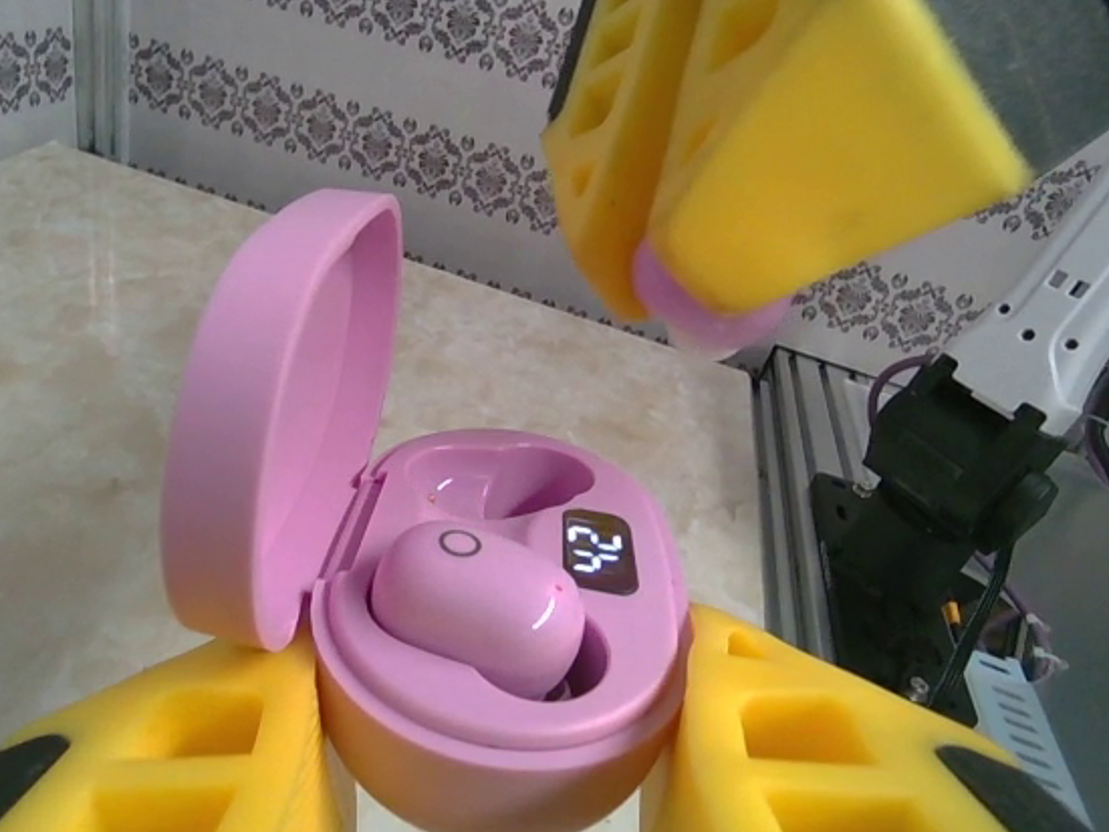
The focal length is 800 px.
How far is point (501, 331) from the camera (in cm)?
66.5
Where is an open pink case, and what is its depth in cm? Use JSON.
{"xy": [265, 442], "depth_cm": 6.1}
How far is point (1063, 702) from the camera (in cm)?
45.1
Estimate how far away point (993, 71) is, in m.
0.08
